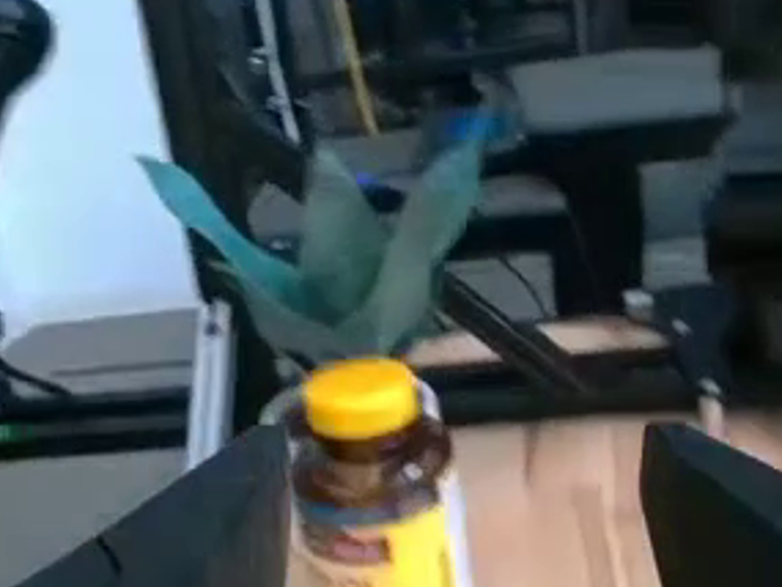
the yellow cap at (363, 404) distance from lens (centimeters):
35.0
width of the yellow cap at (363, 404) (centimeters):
4.5
